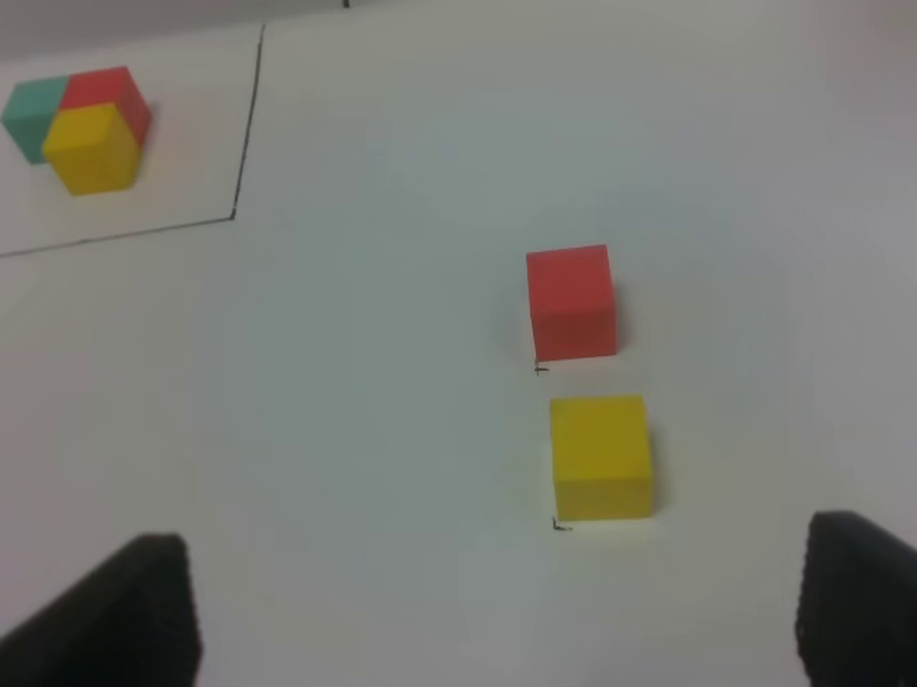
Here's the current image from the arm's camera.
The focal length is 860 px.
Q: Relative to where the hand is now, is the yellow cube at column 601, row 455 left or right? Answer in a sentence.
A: The lateral correction needed for the yellow cube at column 601, row 455 is to the right.
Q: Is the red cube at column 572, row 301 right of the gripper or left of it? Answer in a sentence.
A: To grasp the red cube at column 572, row 301, the jaws have to slide right.
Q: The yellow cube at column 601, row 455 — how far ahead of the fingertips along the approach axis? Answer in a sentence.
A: Ignoring sideways offset, the yellow cube at column 601, row 455 is ahead of the fingertips along the tool axis by 21.3 centimetres.
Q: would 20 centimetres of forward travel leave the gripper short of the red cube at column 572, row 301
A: yes
